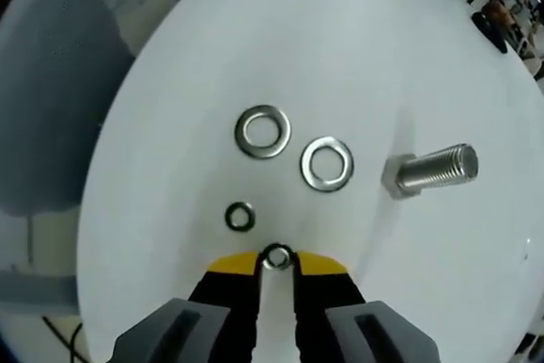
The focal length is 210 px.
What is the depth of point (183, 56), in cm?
14.6
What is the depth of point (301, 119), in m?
0.14
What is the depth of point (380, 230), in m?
0.12
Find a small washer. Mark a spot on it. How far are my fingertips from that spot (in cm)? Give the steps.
Where the fingertips would meet: pixel (277, 257), depth ≈ 12.5 cm
Small washer: pixel (326, 142), depth ≈ 13.1 cm
Ahead = object depth − fingertip depth = 13.1 − 12.5 = 0.6 cm
Right of the fingertips ≈ 3.2 cm
Down from the fingertips ≈ -7.4 cm
Straight-line distance = √(ahead² + right² + down²) = √(0.6² + 3.2² + (-7.4)²) = 8.1 cm
